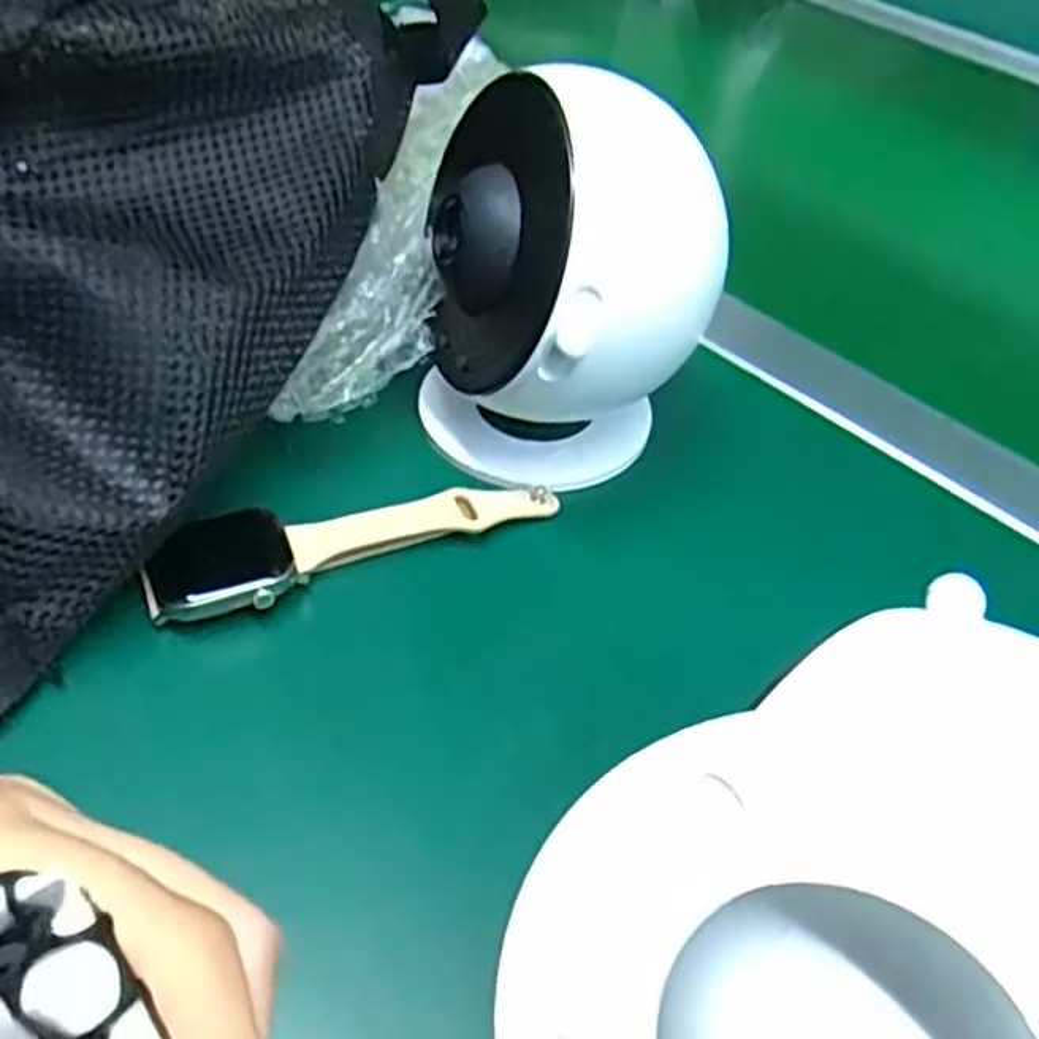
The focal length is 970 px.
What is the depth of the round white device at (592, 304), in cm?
31.2
